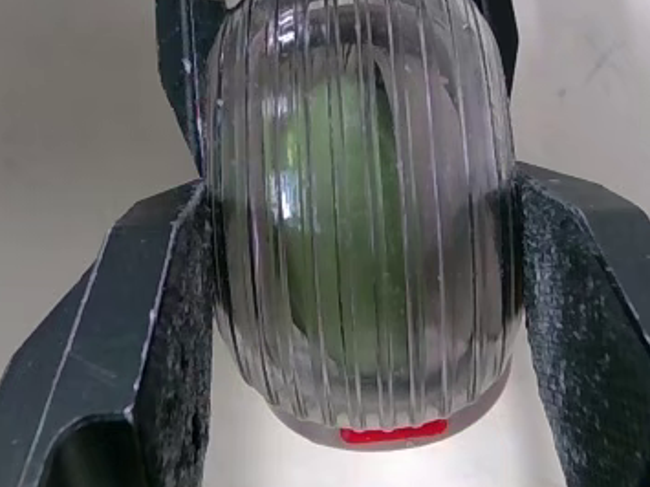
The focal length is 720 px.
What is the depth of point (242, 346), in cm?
9.3
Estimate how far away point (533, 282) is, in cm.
8.5
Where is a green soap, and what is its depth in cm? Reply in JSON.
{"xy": [334, 183], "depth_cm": 8.5}
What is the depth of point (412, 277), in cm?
8.4
